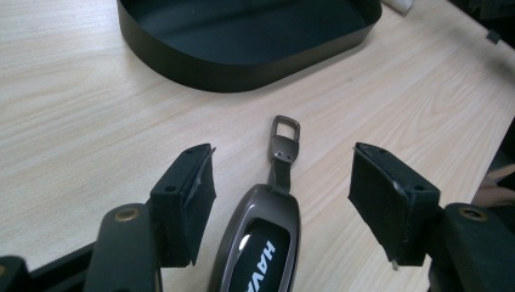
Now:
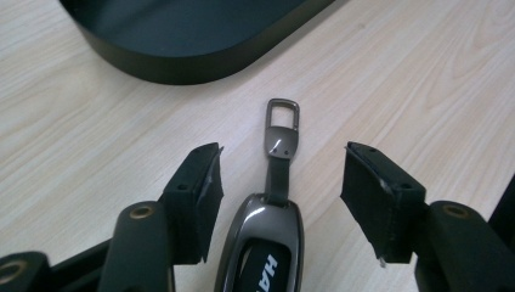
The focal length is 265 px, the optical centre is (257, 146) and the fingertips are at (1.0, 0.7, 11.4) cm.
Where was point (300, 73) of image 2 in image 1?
[301, 102]
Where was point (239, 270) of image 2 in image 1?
[240, 251]
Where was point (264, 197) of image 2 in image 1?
[268, 188]
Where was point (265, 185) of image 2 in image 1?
[269, 181]
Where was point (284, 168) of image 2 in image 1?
[286, 170]
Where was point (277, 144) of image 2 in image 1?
[281, 149]
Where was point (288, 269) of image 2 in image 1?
[286, 252]
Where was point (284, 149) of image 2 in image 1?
[287, 154]
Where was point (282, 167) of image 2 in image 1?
[284, 169]
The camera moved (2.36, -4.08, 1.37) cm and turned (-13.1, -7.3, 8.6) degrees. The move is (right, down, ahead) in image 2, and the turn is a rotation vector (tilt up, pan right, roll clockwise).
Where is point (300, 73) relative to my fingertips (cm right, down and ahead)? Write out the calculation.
Same point in image 1: (301, 102)
Lens distortion: small
Without the rotation = (301, 102) rotated by (13.1, 7.3, -8.6) degrees = (328, 24)
Parallax in y = 24 - 73 = -49 px
Pixels from centre = 24 - 146 = -122 px
Depth = (focal length × move down - pixels from centre × move ahead) / parallax = (265 × (-4.08) - (-122) × 1.37) / (-49) = (-1081.2 - (-167.14)) / (-49) = -914.06 / (-49) = 18.7 cm
Right of the camera = (x - centre x) × depth / focal length = (300 - 257) × 18.7 / 265 = 3.0 cm
Down from the camera = (y - centre y) × depth / focal length = (73 - 146) × 18.7 / 265 = -5.2 cm
From the fingertips = (right, down, depth) - fingertips = (3.0, -5.2, 18.7) - (1.0, 0.7, 11.4) = (2.0, -5.9, 7.3) cm
Between the fingers? no
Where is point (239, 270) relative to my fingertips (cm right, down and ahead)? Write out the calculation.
Same point in image 1: (240, 251)
Lens distortion: small
Without the rotation = (240, 251) rotated by (13.1, 7.3, -8.6) degrees = (284, 185)
Parallax in y = 185 - 270 = -85 px
Pixels from centre = 185 - 146 = 39 px
Depth = (focal length × move down - pixels from centre × move ahead) / parallax = (265 × (-4.08) - 39 × 1.37) / (-85) = (-1081.2 - 53.43) / (-85) = -1134.63 / (-85) = 13.3 cm
Right of the camera = (x - centre x) × depth / focal length = (239 - 257) × 13.3 / 265 = -0.9 cm
Down from the camera = (y - centre y) × depth / focal length = (270 - 146) × 13.3 / 265 = 6.2 cm
From the fingertips = (right, down, depth) - fingertips = (-0.9, 6.2, 13.3) - (1.0, 0.7, 11.4) = (-1.9, 5.5, 1.9) cm
Between the fingers? no
